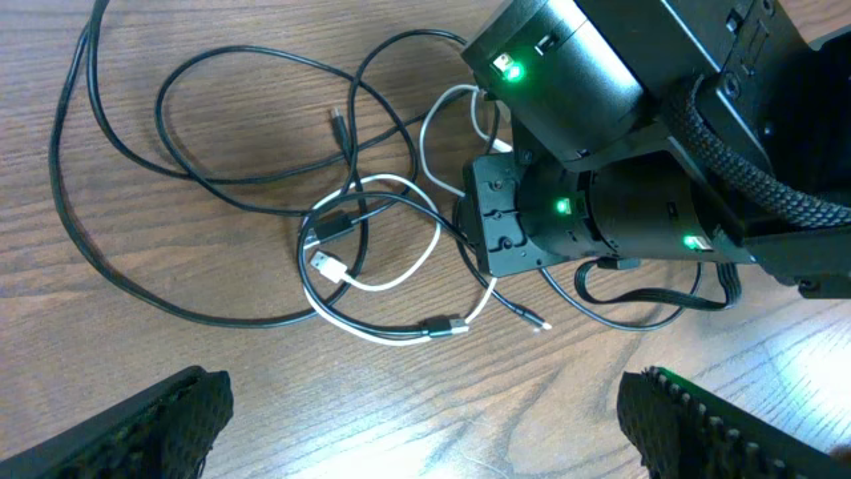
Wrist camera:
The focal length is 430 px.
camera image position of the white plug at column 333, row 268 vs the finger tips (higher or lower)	higher
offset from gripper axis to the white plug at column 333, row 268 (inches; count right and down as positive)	[-2.7, 3.3]
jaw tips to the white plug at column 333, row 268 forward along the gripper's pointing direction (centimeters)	20.3
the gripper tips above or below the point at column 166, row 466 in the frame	above
